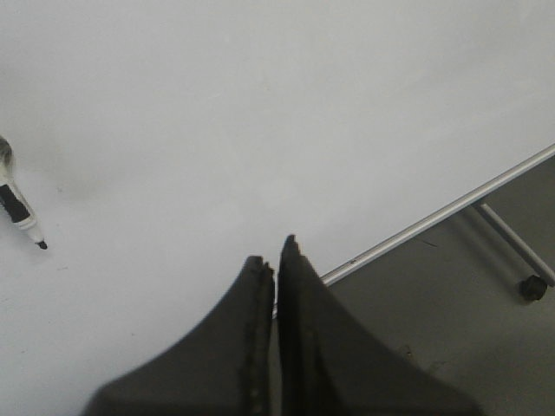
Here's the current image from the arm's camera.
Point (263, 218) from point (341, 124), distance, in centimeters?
12.3 centimeters
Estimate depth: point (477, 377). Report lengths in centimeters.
109.5 centimeters
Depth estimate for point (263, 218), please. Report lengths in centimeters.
42.8 centimeters
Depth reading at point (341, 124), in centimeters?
42.7 centimeters
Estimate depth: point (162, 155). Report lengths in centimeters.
36.1 centimeters
